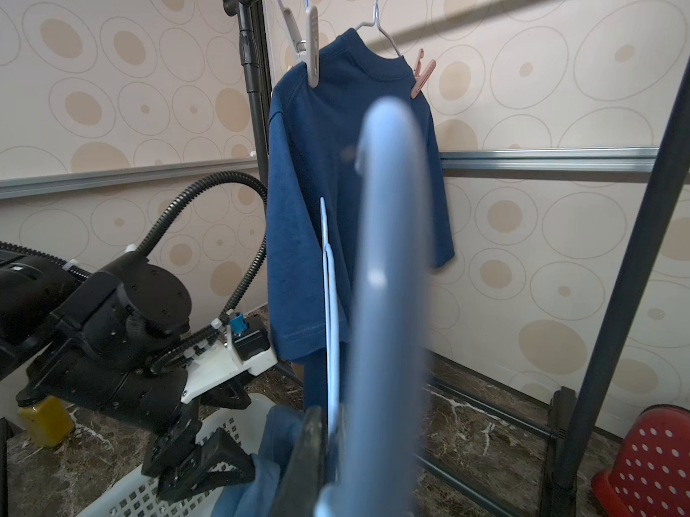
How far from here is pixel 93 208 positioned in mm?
601

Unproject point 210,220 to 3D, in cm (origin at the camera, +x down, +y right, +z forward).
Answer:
(-10.0, -38.5, 80.6)

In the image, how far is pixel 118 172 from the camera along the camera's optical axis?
0.600 metres

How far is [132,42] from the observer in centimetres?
59.5

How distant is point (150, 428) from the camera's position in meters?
0.249

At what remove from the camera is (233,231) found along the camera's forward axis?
0.868 meters

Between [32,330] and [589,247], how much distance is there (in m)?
0.693

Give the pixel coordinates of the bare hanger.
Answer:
(389, 269)

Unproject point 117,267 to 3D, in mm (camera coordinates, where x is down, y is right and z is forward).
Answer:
(6, -170, 208)

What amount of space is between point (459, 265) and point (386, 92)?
39.2 cm

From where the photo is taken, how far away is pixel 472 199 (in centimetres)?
58.3

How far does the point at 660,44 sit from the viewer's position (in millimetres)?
377

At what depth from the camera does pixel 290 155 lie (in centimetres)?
26.0

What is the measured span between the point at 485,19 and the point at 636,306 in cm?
44.8

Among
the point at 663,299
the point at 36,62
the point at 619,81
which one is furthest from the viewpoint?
the point at 36,62

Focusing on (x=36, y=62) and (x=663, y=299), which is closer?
(x=663, y=299)

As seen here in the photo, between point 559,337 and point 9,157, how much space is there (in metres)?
1.056

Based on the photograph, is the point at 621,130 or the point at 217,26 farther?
the point at 217,26
